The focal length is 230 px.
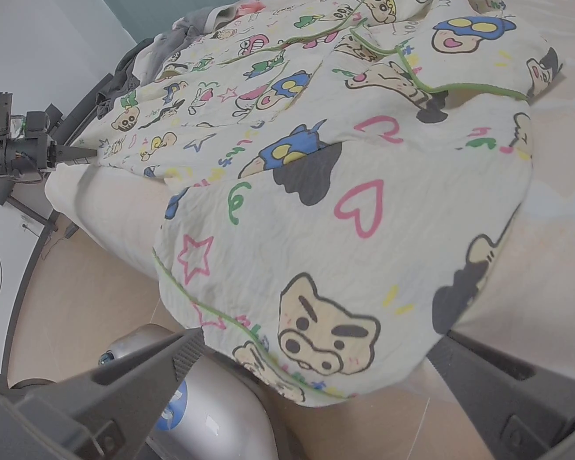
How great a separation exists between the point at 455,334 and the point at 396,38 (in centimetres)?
22.8

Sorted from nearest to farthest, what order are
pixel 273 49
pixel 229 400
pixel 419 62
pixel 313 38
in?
pixel 419 62
pixel 313 38
pixel 273 49
pixel 229 400

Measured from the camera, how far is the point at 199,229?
0.385 feet

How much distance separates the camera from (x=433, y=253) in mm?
72

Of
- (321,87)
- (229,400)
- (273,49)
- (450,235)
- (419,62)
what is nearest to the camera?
(450,235)

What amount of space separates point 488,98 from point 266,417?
38.5 cm

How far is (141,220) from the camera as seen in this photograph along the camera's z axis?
0.174 metres

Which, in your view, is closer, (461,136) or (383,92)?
(461,136)

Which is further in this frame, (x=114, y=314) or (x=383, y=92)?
(x=114, y=314)

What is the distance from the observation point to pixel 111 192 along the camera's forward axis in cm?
22.5

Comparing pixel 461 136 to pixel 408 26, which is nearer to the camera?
pixel 461 136

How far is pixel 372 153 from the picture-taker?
8.7 centimetres

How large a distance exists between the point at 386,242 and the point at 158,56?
0.640 m

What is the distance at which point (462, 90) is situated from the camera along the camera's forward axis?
83mm

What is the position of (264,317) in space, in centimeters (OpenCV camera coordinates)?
(-1.1, 3.9, 9.8)

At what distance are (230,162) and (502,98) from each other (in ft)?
0.500

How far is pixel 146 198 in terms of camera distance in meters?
0.177

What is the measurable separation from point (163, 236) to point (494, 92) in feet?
0.642

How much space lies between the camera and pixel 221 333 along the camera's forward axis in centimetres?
11.7

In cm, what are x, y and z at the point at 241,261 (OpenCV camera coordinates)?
(-2.1, 1.5, 10.4)

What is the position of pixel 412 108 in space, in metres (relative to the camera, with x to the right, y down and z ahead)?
(0.059, -0.058, 0.091)

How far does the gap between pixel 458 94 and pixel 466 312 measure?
103mm

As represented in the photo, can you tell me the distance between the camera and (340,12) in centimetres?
20.0
